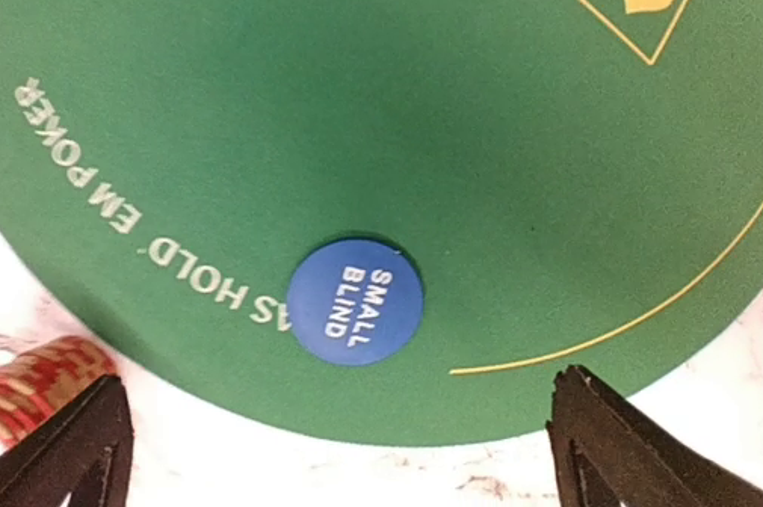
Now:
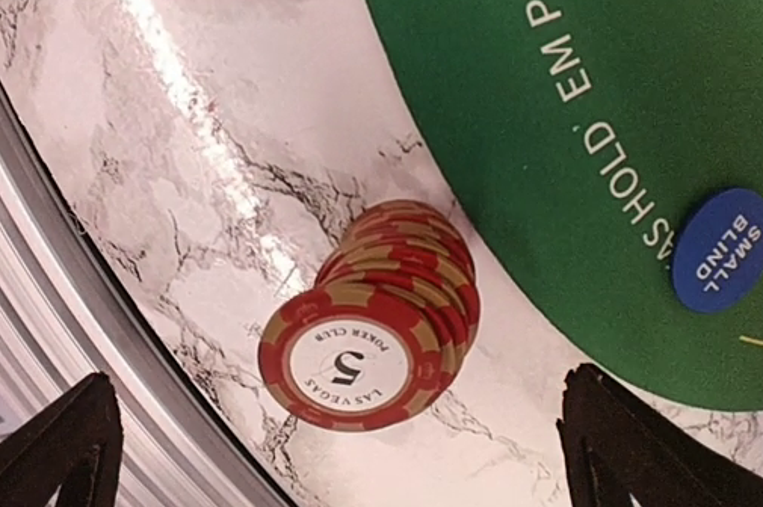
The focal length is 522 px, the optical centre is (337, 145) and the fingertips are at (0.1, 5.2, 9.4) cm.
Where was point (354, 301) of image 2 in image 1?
out of view
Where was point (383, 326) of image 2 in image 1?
out of view
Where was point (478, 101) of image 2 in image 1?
[67, 255]
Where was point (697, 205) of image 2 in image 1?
[291, 274]
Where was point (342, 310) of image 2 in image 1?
out of view
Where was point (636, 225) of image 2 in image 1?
[239, 309]
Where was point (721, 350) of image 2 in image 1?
[431, 390]
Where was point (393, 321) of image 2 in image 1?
out of view
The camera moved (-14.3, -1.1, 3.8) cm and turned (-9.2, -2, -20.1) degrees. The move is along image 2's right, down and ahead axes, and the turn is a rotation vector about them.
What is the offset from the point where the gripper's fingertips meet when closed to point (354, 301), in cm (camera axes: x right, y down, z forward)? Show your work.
In image 1: out of view, so can't triangulate
Depth ~ 10.1 cm
Right of the camera = (x - centre x) * depth / focal length = (354 - 337) * 10.1 / 522 = 0.3 cm
Down from the camera = (y - centre y) * depth / focal length = (301 - 145) * 10.1 / 522 = 3.0 cm
Offset = (right, down, depth) - fingertips = (0.3, 3.0, 10.1) - (0.1, 5.2, 9.4) = (0.2, -2.2, 0.7) cm
Is that point where the fingertips would close? no
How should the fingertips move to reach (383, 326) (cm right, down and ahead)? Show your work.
In image 1: out of view, so can't triangulate
Depth ~ 10.0 cm
Right of the camera = (x - centre x) * depth / focal length = (383 - 337) * 10.0 / 522 = 0.9 cm
Down from the camera = (y - centre y) * depth / focal length = (326 - 145) * 10.0 / 522 = 3.5 cm
Offset = (right, down, depth) - fingertips = (0.9, 3.5, 10.0) - (0.1, 5.2, 9.4) = (0.8, -1.7, 0.6) cm
Is that point where the fingertips would close? maybe
